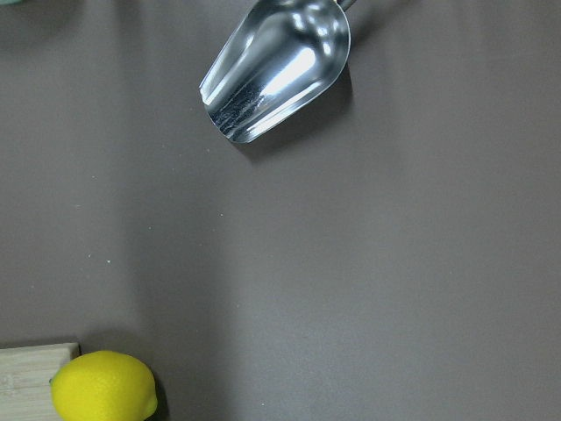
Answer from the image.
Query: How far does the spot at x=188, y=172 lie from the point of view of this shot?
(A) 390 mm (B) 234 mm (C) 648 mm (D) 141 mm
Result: (A) 390 mm
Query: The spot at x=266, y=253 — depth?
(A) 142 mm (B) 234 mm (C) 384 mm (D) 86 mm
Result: (C) 384 mm
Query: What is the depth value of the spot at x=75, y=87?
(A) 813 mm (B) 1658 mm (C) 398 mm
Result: (C) 398 mm
